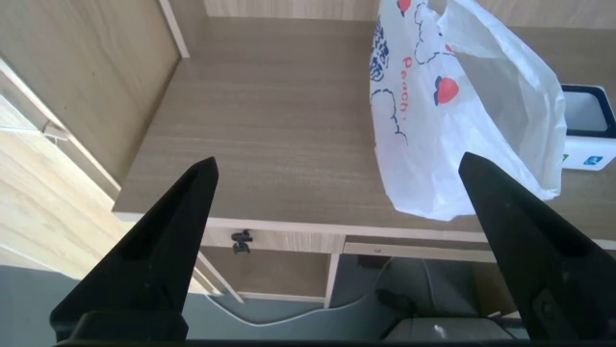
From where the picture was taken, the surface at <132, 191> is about 44.4 centimetres away.
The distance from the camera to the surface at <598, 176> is 46.4 centimetres.
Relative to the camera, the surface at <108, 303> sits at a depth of 7.0 centimetres.
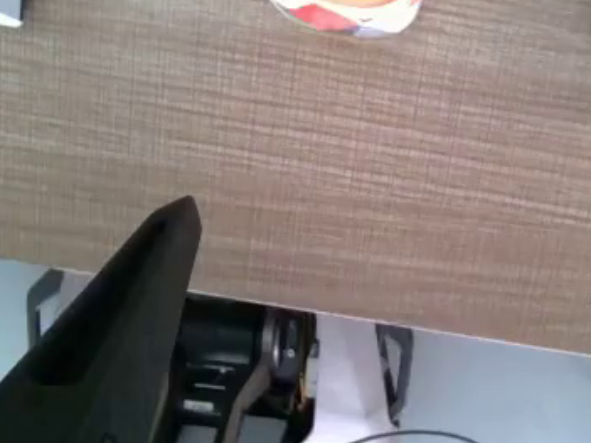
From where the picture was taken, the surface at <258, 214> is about 25.2 centimetres away.
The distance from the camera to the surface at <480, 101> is 22.7 centimetres.
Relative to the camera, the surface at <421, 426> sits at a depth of 106.7 centimetres.
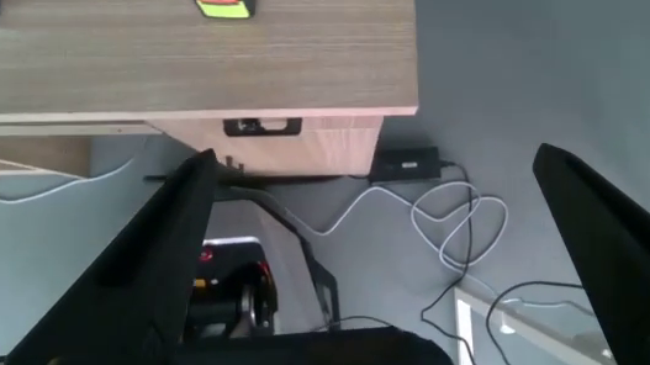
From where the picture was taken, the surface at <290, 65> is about 47.0 centimetres away.
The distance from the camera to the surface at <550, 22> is 123.2 centimetres.
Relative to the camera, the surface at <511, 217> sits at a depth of 115.4 centimetres.
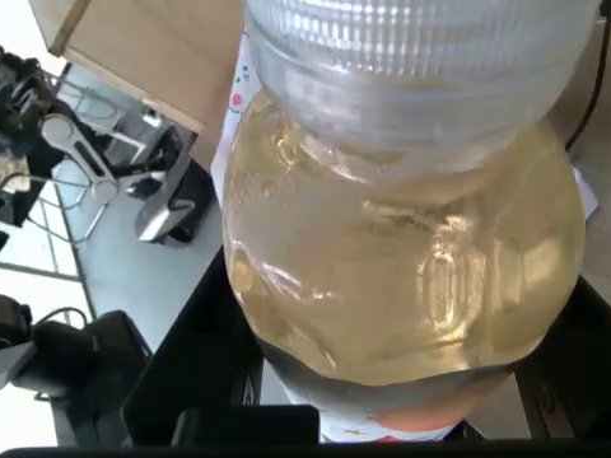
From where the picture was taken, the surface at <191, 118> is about 83.7 centimetres away.
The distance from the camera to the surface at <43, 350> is 61.5 centimetres.
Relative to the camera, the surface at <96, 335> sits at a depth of 67.7 centimetres.
